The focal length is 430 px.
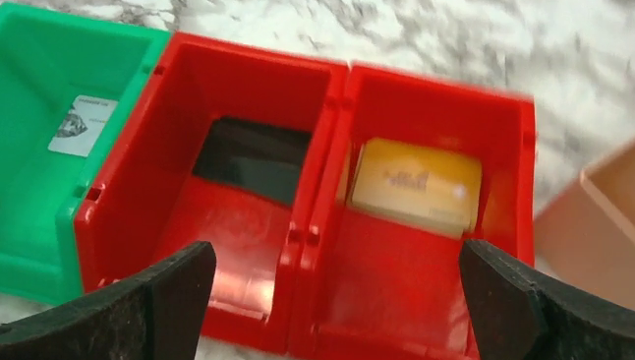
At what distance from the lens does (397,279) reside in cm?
28.5

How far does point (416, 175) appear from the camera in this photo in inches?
12.16

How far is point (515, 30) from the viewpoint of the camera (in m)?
0.392

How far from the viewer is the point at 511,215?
229mm

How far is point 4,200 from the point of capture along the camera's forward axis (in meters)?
0.325

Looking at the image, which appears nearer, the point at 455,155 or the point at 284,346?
the point at 284,346

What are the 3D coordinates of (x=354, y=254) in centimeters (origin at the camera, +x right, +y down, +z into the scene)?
(2.6, 5.2, 29.5)

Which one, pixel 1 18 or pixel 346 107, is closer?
pixel 346 107

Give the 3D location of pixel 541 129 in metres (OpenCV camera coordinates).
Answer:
(0.186, -0.042, 0.339)

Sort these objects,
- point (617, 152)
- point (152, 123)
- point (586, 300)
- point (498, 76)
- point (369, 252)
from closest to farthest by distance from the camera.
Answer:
point (586, 300) < point (617, 152) < point (152, 123) < point (369, 252) < point (498, 76)

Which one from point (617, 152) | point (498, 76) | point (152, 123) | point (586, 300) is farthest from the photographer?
point (498, 76)

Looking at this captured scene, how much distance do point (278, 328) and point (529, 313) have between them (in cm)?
16.6

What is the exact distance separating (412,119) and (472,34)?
153 mm

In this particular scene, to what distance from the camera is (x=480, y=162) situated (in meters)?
0.311

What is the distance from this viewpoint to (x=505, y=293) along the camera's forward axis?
103mm

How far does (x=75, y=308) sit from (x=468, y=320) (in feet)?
0.794

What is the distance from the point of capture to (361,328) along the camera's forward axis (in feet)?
0.891

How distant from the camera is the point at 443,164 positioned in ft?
1.023

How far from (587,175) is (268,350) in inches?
8.22

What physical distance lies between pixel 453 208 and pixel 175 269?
0.735 feet

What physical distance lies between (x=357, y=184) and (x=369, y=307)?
87mm

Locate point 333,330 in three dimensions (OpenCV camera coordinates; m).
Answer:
(0.009, 0.082, 0.231)

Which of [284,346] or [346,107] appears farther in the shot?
[346,107]
